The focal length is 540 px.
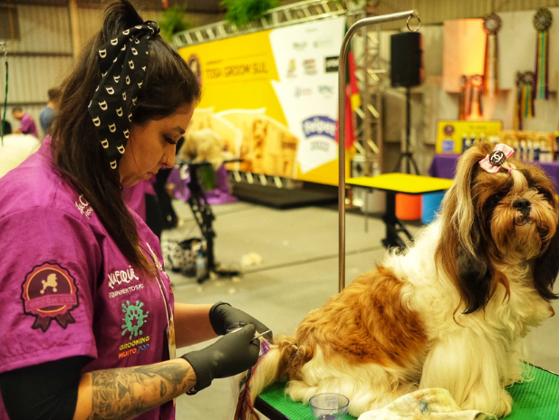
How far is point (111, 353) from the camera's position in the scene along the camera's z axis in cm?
112

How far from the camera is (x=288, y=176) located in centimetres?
951

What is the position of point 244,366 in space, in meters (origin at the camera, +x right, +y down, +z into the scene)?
(-0.08, 0.37, 1.29)

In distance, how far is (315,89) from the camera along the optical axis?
28.5 feet

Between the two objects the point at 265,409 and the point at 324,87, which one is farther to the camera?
the point at 324,87

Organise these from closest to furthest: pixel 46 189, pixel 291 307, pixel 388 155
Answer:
pixel 46 189
pixel 291 307
pixel 388 155

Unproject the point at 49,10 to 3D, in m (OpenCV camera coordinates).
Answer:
(-6.84, -5.93, 16.19)

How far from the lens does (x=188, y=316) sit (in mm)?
1646

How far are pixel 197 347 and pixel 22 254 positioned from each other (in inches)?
130

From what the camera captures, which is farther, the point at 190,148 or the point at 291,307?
the point at 190,148

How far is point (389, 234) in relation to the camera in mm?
5041

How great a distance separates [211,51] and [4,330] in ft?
36.9

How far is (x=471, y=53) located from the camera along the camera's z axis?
27.3 feet

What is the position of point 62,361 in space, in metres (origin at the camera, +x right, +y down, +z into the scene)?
(-0.37, 0.26, 0.94)

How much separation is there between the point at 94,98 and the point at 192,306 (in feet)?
2.60

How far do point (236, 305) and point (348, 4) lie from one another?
5098 mm

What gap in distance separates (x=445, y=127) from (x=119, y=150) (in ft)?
25.9

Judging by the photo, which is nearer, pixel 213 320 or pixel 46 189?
pixel 46 189

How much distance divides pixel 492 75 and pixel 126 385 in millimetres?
8374

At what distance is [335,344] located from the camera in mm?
1762

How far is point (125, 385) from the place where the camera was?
3.45 ft

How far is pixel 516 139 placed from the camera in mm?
7376

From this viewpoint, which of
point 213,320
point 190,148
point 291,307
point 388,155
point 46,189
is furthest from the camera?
point 388,155
